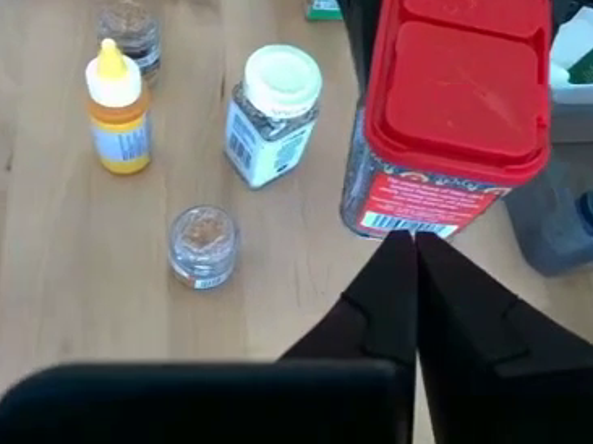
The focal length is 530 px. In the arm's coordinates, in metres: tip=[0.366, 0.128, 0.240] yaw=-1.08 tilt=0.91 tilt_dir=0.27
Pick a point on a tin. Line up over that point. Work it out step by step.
Tin: at (454, 89)
Spot straight below the gripper: (269, 392)
Error right in the image ≈ 0.011 m
Error up in the image ≈ 0.044 m
Image right, in the arm's axes = (cos(yaw), sin(yaw)) = (cos(-1.08), sin(-1.08)) = (0.471, -0.882)
Image up, in the arm's axes = (-sin(yaw), cos(yaw)) = (0.882, 0.471)
Move = error right × image right + error up × image up = 0.011 × (0.471, -0.882) + 0.044 × (0.882, 0.471) = (0.044, 0.011) m
New position = tip + move = (0.366, 0.128) + (0.044, 0.011) = (0.410, 0.139) m
Distance to move = √(0.044² + 0.011²) = 0.045 m
Lined up before the move (within 0.02 m)? 0.045 ≥ 0.02, so no
